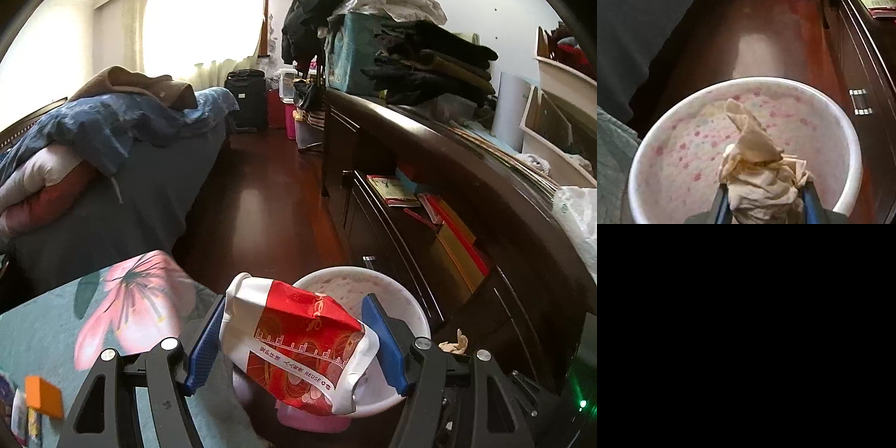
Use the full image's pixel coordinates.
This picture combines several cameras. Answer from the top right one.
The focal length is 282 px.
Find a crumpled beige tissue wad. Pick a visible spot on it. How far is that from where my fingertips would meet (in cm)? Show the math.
Where the fingertips would meet: pixel (769, 197), depth ≈ 12.9 cm
Crumpled beige tissue wad: pixel (760, 177), depth ≈ 11.2 cm
Forward = object depth − fingertip depth = 11.2 − 12.9 = -1.7 cm
Right of the fingertips ≈ -0.4 cm
Down from the fingertips ≈ -1.3 cm
Straight-line distance = √(forward² + right² + down²) = √((-1.7)² + (-0.4)² + (-1.3)²) = 2.2 cm
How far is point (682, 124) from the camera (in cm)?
31.5
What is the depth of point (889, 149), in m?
0.399
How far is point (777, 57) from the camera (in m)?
1.160
